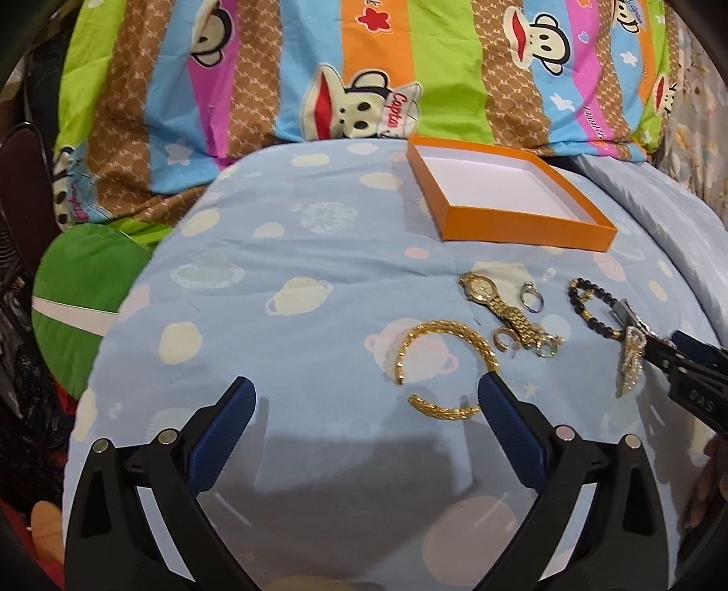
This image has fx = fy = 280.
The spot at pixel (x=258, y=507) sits nine centimetres from the camera.
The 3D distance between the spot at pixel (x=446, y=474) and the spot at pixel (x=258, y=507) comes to nine centimetres.
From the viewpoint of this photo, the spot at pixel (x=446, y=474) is eleven centimetres away.
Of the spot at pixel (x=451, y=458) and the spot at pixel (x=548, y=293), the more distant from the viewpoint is the spot at pixel (x=548, y=293).
